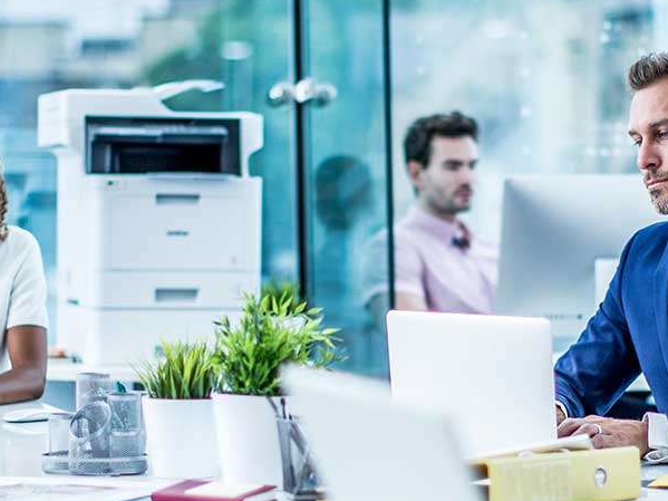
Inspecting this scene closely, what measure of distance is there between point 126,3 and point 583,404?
12.6 feet

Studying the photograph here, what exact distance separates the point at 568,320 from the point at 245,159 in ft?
5.91

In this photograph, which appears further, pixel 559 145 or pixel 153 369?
pixel 559 145

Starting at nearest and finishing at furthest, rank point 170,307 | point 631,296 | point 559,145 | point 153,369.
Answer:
point 153,369 < point 631,296 < point 170,307 < point 559,145

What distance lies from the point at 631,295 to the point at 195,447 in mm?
1016

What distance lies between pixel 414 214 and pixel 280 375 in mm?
3116

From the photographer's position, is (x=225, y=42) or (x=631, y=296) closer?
(x=631, y=296)

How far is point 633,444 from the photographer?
7.64 ft

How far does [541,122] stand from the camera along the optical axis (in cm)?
578

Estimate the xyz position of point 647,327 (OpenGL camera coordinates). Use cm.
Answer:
(62, -15, -274)

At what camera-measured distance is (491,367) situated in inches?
80.4

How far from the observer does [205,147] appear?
4.64m

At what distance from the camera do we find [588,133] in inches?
225

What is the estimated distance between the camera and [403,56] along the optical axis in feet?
19.1

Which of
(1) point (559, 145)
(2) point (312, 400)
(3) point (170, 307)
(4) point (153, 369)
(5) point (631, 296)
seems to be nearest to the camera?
(2) point (312, 400)

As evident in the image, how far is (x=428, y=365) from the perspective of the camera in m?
2.13

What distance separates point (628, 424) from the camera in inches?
92.7

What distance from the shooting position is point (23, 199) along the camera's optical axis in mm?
6022

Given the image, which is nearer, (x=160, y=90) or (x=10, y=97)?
(x=160, y=90)

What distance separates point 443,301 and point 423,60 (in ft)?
4.28

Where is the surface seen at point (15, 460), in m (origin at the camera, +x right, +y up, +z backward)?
(-0.53, -0.35, -2.38)

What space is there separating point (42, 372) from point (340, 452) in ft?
7.80

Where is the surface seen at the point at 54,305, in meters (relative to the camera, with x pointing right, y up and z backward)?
(-1.24, -0.24, -6.29)
